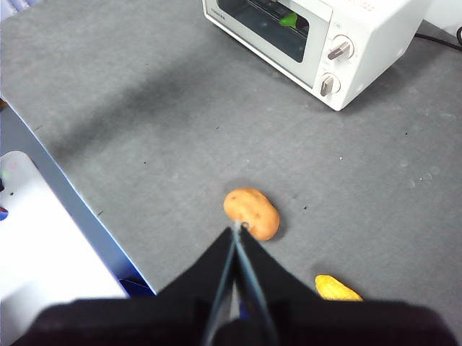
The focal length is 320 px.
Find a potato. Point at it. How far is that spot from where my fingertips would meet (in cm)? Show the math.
Where the fingertips would meet: at (236, 234), depth ≈ 13.4 cm
Potato: at (246, 205), depth ≈ 47.1 cm
Forward = object depth − fingertip depth = 47.1 − 13.4 = 33.7 cm
Right of the fingertips ≈ 1.4 cm
Down from the fingertips ≈ 2.2 cm
Distance = √(forward² + right² + down²) = √(33.7² + 1.4² + 2.2²) = 33.8 cm
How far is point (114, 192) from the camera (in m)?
0.537
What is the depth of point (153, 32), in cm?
71.0
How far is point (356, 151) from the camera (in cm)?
57.0
